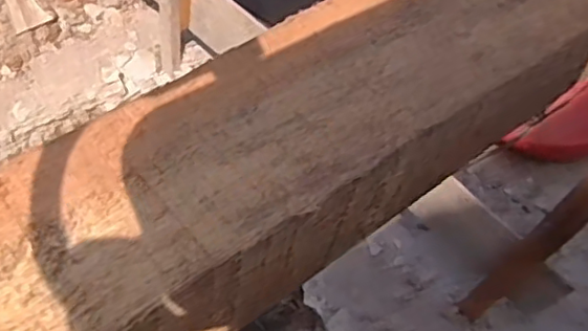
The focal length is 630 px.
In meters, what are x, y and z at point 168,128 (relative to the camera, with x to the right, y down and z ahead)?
(-0.024, -0.007, 0.120)

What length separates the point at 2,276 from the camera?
0.096m

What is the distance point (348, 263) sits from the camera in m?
1.575

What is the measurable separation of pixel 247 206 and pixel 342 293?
143.3 cm

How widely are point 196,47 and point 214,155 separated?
1.773 m

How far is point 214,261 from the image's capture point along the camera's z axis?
0.105 m

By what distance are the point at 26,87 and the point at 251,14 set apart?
0.646 meters

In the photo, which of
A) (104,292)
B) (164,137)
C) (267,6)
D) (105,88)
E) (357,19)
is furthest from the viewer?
(105,88)

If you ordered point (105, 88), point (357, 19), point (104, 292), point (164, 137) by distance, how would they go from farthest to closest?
1. point (105, 88)
2. point (357, 19)
3. point (164, 137)
4. point (104, 292)

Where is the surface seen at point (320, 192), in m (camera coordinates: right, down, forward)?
(0.004, 0.005, 0.116)

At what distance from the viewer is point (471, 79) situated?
138 millimetres

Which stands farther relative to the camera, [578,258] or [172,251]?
[578,258]

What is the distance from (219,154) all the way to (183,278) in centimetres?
2.6

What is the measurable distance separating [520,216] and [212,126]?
1.718 meters

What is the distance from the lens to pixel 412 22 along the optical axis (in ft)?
0.479

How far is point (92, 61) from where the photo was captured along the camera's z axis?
5.798 feet

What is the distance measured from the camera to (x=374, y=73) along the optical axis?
135 mm

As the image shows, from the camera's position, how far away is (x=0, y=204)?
10.5cm

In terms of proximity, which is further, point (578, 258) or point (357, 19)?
point (578, 258)

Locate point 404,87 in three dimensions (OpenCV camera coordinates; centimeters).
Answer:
(2.1, -1.5, 13.4)

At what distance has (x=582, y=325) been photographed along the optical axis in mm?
1549

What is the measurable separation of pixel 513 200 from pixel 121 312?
177.9 cm

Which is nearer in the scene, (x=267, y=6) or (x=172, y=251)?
(x=172, y=251)
